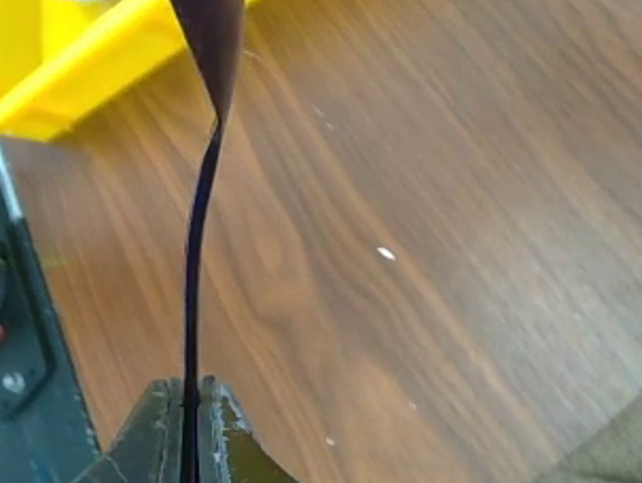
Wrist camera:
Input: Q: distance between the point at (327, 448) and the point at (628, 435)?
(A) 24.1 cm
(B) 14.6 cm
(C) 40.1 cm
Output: B
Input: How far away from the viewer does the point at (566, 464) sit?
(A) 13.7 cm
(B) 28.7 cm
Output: B
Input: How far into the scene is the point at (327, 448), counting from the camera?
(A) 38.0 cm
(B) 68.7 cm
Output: A
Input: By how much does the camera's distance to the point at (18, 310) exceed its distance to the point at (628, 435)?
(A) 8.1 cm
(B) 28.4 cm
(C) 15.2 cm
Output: B
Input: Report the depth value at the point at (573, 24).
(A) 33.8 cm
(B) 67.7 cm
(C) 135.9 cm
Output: A
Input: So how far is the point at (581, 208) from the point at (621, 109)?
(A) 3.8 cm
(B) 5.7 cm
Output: A
